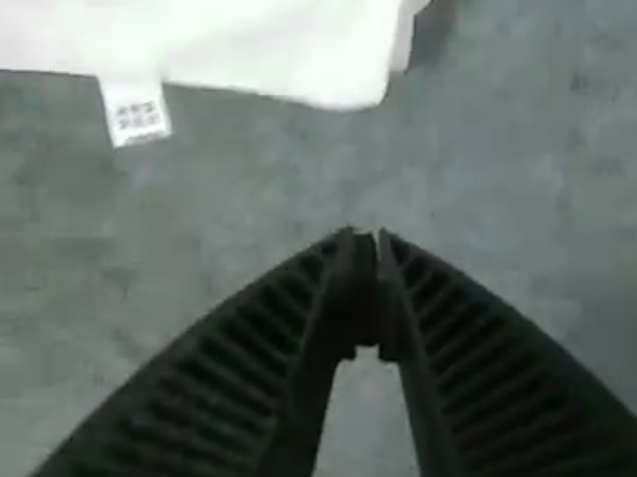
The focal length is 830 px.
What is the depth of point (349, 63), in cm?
20.9
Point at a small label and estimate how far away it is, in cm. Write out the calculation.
Location: (134, 119)
Opposite edges: (104, 112), (165, 100)
Span in pixels = √((165 − 104)² + (112 − 100)²) = 62 px
True span ≈ 1.7 cm
Depth = focal length × true span / span in pixels = 830 × 1.7 / 62 = 22.8 cm
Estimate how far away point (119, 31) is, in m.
0.22
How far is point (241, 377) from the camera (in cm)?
10.0
